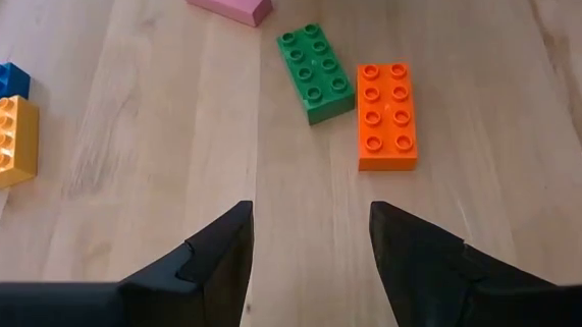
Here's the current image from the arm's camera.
1. From this vantage point, how far off is the orange near (386, 115)?
approximately 19.2 centimeters
2. Quick one: depth of the spot at (418, 185)?
approximately 19.3 centimeters
3. For this image, determine the depth of the spot at (362, 271).
approximately 18.0 centimeters
4. the depth at the spot at (208, 77)?
approximately 24.5 centimeters
5. Depth of the spot at (544, 36) from the viewer?
approximately 21.7 centimeters
6. What distance separates the spot at (31, 182) from the camera?
approximately 23.4 centimeters
7. For this image, determine the depth of the spot at (485, 141).
approximately 19.7 centimeters
